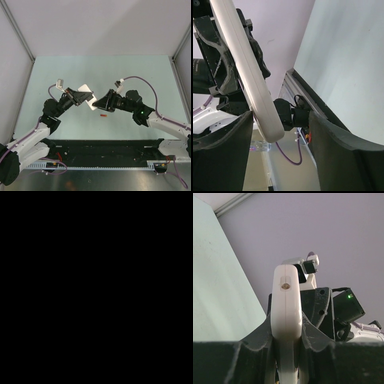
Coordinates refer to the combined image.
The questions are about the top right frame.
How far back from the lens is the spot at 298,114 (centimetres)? 48.1 centimetres
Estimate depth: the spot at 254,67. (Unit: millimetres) 122 millimetres
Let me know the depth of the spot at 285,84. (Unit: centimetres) 77.4 centimetres
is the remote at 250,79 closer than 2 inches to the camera nope
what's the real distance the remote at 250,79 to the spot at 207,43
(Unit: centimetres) 8.8 centimetres
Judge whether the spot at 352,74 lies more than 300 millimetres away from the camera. yep
